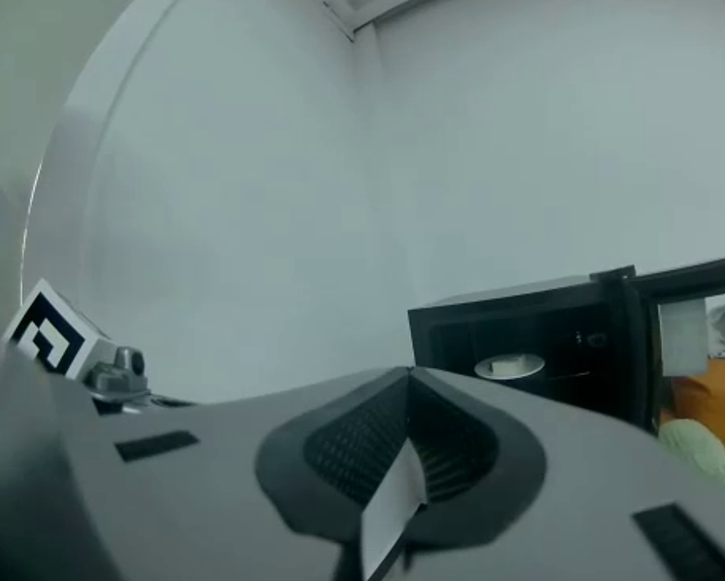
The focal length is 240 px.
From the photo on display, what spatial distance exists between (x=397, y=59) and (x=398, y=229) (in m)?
0.97

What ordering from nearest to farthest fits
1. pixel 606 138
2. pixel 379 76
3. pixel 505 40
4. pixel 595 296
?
1. pixel 595 296
2. pixel 606 138
3. pixel 505 40
4. pixel 379 76

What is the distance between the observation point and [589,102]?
45.0 cm

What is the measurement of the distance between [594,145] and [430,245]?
716 mm

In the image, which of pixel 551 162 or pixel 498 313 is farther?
pixel 551 162

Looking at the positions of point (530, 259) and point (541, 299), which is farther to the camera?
point (530, 259)

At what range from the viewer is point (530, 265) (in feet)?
2.18

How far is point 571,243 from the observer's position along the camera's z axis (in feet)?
1.89

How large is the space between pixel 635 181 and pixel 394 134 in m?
0.99

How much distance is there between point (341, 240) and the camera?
0.84 meters

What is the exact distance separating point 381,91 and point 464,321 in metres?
1.22

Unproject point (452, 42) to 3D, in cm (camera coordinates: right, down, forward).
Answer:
(37.4, -120.1, 73.7)

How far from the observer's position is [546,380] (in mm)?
365

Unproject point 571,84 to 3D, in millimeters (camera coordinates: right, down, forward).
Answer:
(753, -766, 474)

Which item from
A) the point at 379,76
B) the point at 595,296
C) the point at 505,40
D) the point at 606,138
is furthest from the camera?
the point at 379,76

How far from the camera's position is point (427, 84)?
0.83 metres

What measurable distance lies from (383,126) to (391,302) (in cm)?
80.7

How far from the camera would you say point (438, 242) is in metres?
0.85

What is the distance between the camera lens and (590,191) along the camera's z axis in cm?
51.2

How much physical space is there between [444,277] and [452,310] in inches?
18.83

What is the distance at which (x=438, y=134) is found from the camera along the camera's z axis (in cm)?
82.1

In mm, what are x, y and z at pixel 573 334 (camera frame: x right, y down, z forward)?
(378, 96, 336)

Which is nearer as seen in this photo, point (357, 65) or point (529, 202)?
point (529, 202)
